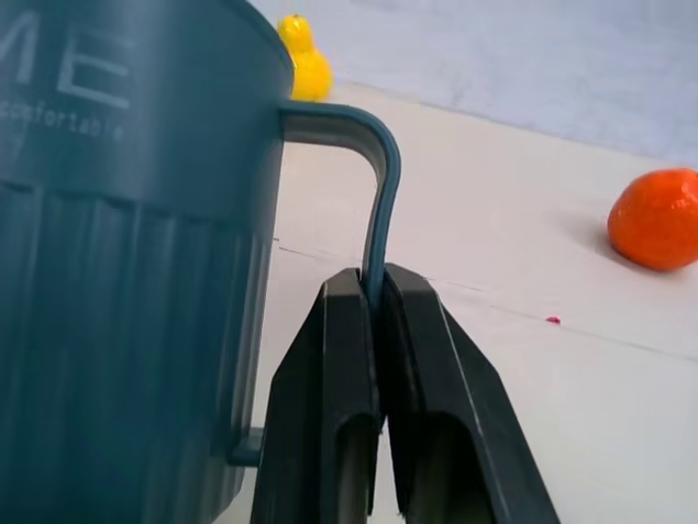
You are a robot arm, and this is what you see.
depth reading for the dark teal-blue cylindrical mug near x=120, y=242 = 2.7 inches
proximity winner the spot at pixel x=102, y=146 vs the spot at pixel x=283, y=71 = the spot at pixel x=102, y=146
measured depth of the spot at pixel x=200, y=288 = 3.0 inches
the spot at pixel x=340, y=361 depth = 2.4 inches
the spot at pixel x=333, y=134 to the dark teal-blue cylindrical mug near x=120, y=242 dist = 2.0 inches
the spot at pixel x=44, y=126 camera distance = 2.6 inches
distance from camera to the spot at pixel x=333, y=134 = 3.8 inches
